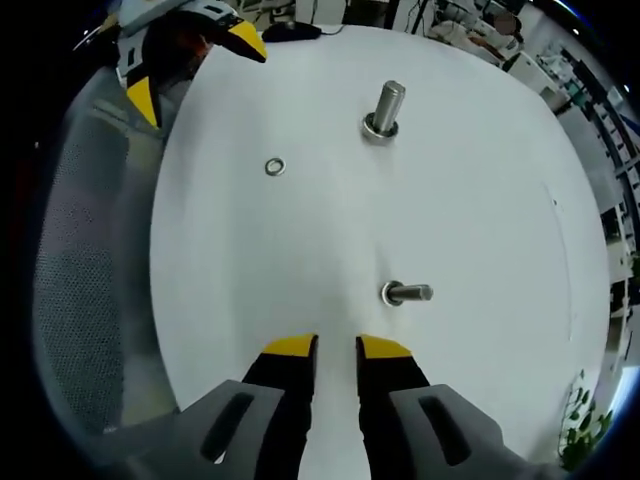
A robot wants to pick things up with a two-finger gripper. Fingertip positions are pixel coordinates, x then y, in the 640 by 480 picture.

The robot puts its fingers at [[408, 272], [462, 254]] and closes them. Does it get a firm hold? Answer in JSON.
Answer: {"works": false, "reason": "finger_hits_object"}

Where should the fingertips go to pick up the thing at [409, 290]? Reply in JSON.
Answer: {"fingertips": [[394, 263], [414, 323]]}

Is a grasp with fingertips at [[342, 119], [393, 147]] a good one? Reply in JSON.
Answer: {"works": false, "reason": "misses"}

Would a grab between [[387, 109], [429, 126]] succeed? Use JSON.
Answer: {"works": false, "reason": "finger_hits_object"}

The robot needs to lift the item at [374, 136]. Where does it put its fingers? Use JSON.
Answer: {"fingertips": [[364, 103], [407, 120]]}

